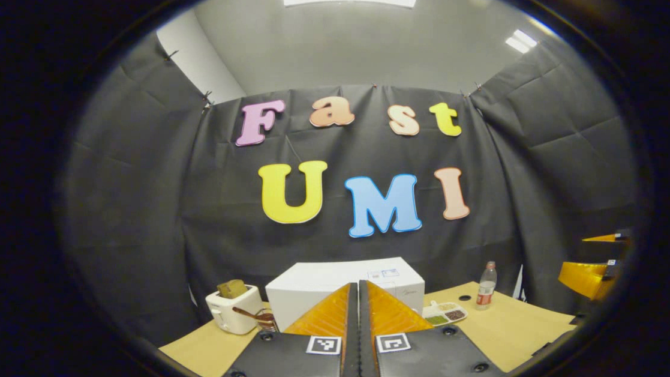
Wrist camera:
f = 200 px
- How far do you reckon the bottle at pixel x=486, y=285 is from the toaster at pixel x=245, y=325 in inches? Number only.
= 34.1
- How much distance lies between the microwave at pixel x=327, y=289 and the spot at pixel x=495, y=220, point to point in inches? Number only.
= 39.3
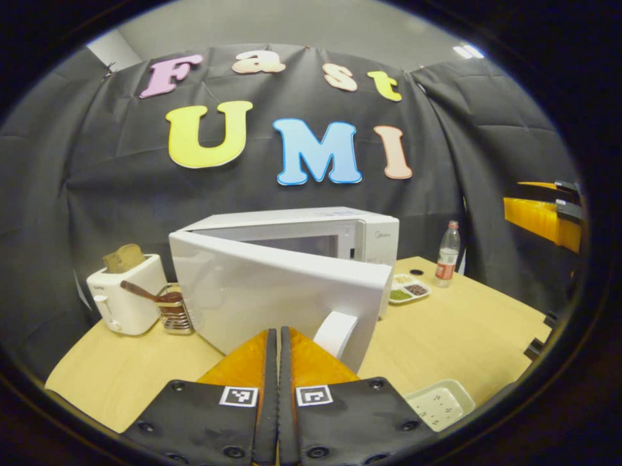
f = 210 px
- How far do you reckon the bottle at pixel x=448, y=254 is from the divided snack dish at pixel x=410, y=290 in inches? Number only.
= 7.0
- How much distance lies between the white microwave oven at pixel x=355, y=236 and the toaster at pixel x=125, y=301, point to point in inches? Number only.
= 20.4
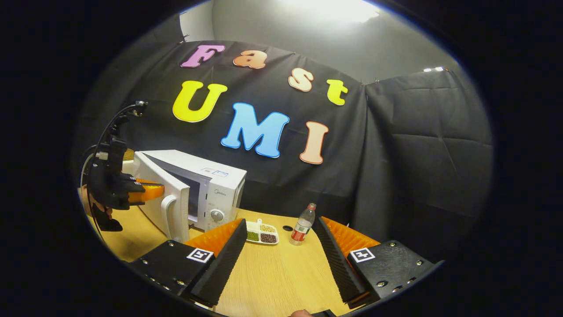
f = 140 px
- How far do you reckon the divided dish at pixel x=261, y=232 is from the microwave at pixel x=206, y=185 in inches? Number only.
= 11.7
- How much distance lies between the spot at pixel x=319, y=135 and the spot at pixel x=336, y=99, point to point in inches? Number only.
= 14.7
